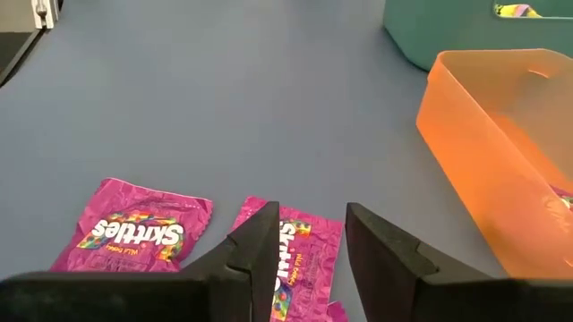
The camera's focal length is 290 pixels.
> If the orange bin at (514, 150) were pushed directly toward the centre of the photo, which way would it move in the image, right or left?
Left.
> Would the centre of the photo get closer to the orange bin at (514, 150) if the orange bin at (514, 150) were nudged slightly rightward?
No.
